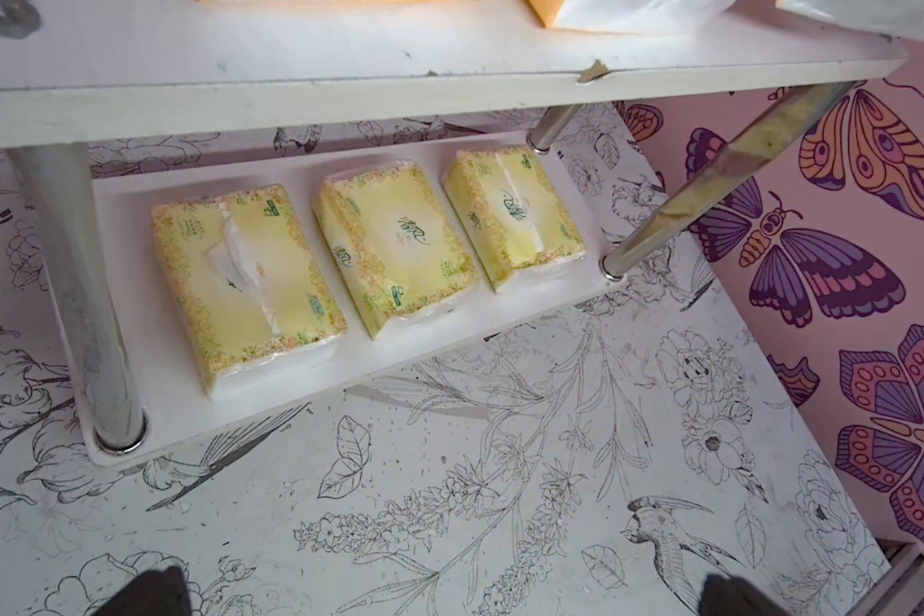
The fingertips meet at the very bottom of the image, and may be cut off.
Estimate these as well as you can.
Prompt: What's the sideways correction so the jaws line up with the pale yellow tissue pack at pixel (257,305)? I need it in cm.
Response: 12 to the left

Prompt: Question for the scene: gripper goes 40 cm ahead in its facing direction — is the pale yellow tissue pack at pixel (257,305) still beyond it? Write 1 for yes and 0 for no.
Response: 0

